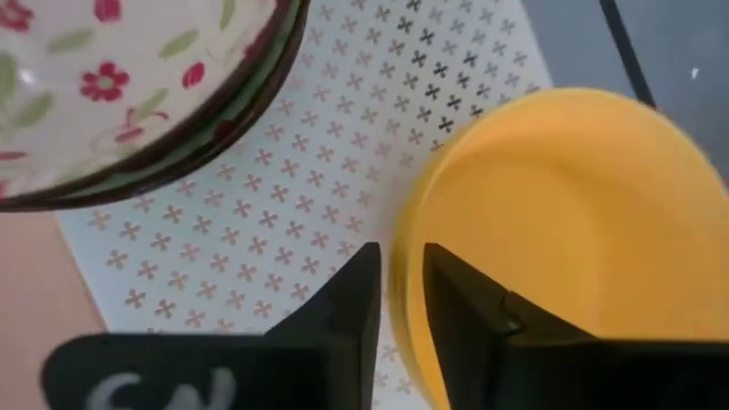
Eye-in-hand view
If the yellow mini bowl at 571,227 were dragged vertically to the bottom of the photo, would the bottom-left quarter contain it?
no
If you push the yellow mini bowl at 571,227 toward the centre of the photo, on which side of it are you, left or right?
right
